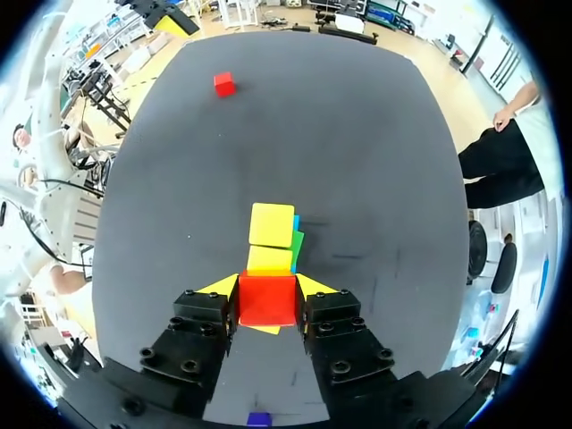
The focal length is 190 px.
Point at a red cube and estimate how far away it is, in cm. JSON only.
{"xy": [225, 87], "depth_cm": 26.0}
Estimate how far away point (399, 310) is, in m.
0.18
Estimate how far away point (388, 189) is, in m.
0.22
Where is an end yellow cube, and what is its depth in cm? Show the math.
Location: (271, 219)
Endpoints: (250, 223), (292, 226)
Apparent size = √((292 − 250)² + (226 − 223)²) = 42 px
Actual size ≈ 3.0 cm
Distance from the camera = focal length × actual size ÷ apparent size = 190 × 3.0 ÷ 42 = 13.6 cm
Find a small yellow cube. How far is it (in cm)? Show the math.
Location: (266, 259)
Endpoints: (248, 259), (290, 259)
Apparent size = 290 − 248 = 42 px
Actual size ≈ 3.0 cm
Distance from the camera = focal length × actual size ÷ apparent size = 190 × 3.0 ÷ 42 = 13.6 cm
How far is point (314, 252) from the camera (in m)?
0.21
